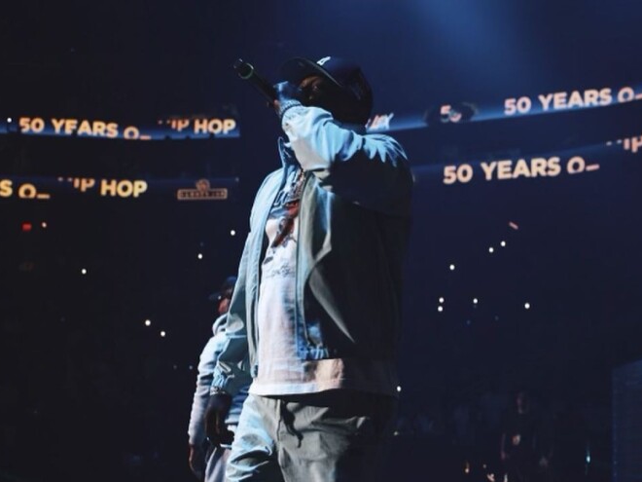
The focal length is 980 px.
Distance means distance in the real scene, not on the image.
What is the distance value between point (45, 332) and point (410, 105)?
10155 mm

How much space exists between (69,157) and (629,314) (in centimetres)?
1544

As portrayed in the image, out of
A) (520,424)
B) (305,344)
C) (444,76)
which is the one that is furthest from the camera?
(444,76)

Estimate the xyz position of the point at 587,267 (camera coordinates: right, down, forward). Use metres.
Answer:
(6.25, 0.62, 22.89)

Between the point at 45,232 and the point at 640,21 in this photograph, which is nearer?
the point at 640,21

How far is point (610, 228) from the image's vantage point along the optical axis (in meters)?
21.9

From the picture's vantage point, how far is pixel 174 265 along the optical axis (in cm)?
2859

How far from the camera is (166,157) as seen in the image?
27797 mm

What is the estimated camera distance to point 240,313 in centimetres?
340

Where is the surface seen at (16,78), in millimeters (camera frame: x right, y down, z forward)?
(-8181, -4358, 26245)

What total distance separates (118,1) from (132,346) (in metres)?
7.32

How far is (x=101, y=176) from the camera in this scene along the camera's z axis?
27653 millimetres

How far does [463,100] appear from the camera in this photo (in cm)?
2299

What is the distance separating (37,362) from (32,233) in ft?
26.3

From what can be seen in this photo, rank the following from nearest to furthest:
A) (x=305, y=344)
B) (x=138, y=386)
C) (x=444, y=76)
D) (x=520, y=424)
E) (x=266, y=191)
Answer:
1. (x=305, y=344)
2. (x=266, y=191)
3. (x=520, y=424)
4. (x=138, y=386)
5. (x=444, y=76)

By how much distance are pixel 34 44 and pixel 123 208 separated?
5653 millimetres

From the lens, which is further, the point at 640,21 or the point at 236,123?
the point at 236,123

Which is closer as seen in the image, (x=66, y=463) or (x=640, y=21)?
(x=66, y=463)

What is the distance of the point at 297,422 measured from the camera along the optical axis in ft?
8.94

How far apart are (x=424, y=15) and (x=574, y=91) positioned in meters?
3.62

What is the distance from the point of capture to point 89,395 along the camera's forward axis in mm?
18249

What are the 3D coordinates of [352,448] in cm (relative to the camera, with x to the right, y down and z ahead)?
(9, 57, 266)

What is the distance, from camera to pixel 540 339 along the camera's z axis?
22980 millimetres
